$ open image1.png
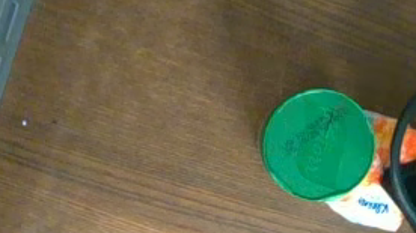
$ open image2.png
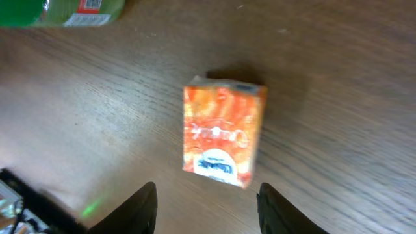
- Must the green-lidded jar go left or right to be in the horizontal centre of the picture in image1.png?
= left
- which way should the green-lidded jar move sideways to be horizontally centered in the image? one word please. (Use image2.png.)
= right
